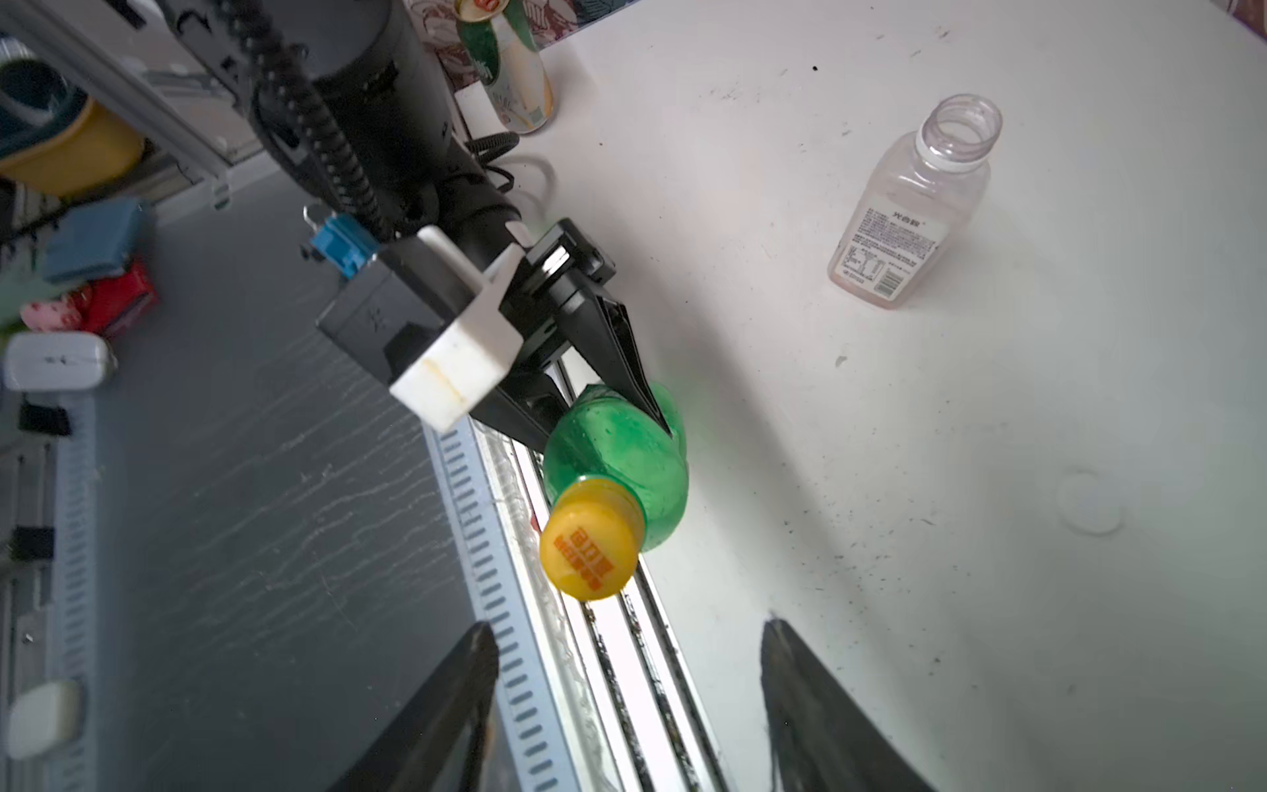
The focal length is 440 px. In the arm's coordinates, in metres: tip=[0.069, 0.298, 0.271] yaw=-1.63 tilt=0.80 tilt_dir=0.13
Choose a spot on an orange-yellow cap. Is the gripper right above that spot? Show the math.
Orange-yellow cap: at (589, 548)
Where the gripper would land: (694, 574)
Offset right in the image ≈ -0.017 m
Offset up in the image ≈ 0.017 m
Image right, in the arm's axes = (cos(yaw), sin(yaw)) = (cos(-1.63), sin(-1.63)) = (-0.059, -0.998)
Image up, in the arm's axes = (-sin(yaw), cos(yaw)) = (0.998, -0.059)
Move = offset right · image right + offset up · image up = -0.017 · (-0.059, -0.998) + 0.017 · (0.998, -0.059) = (0.018, 0.016) m
New position = tip + move = (0.069, 0.298) + (0.018, 0.016) = (0.087, 0.314) m
Distance to move = √(0.018² + 0.016²) = 0.024 m
Lined up (within 0.02 m)? 0.024 ≥ 0.02, so no
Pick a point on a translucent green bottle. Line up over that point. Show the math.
Translucent green bottle: at (616, 461)
Where the gripper would land: (694, 574)
Offset right in the image ≈ -0.018 m
Offset up in the image ≈ 0.047 m
Image right, in the arm's axes = (cos(yaw), sin(yaw)) = (cos(-1.63), sin(-1.63)) = (-0.059, -0.998)
Image up, in the arm's axes = (-sin(yaw), cos(yaw)) = (0.998, -0.059)
Move = offset right · image right + offset up · image up = -0.018 · (-0.059, -0.998) + 0.047 · (0.998, -0.059) = (0.048, 0.015) m
New position = tip + move = (0.069, 0.298) + (0.048, 0.015) = (0.117, 0.313) m
Distance to move = √(0.048² + 0.015²) = 0.050 m
Lined up to begin with (within 0.02 m)? 0.050 ≥ 0.02, so no
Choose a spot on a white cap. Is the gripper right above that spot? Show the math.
White cap: at (1090, 506)
Where the gripper would land: (694, 574)
Offset right in the image ≈ 0.285 m
Offset up in the image ≈ 0.048 m
Image right, in the arm's axes = (cos(yaw), sin(yaw)) = (cos(-1.63), sin(-1.63)) = (-0.059, -0.998)
Image up, in the arm's axes = (-sin(yaw), cos(yaw)) = (0.998, -0.059)
Move = offset right · image right + offset up · image up = 0.285 · (-0.059, -0.998) + 0.048 · (0.998, -0.059) = (0.031, -0.287) m
New position = tip + move = (0.069, 0.298) + (0.031, -0.287) = (0.100, 0.011) m
Distance to move = √(0.031² + (-0.287)²) = 0.289 m
Lined up (within 0.02 m)? 0.289 ≥ 0.02, so no
